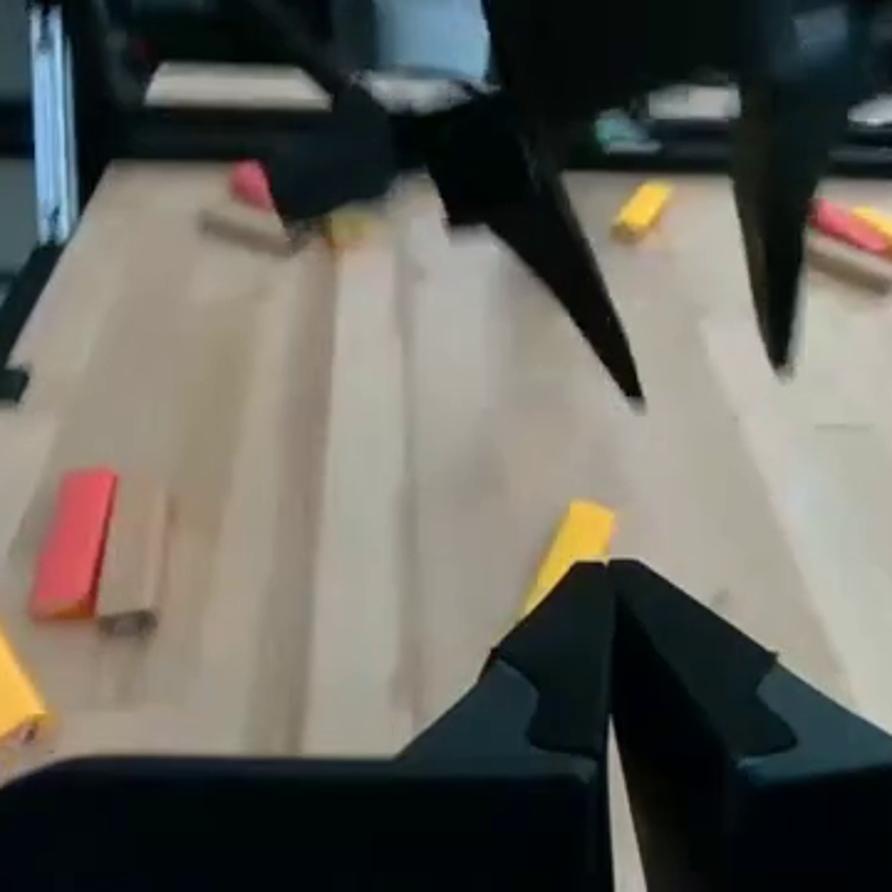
Should the camera pan left to bring the red block located at 87,491 to the centre of the shot? -> yes
If the red block located at 87,491 were reflected across the gripper in the camera view, which side of the gripper would it end up on, right or left? -> right
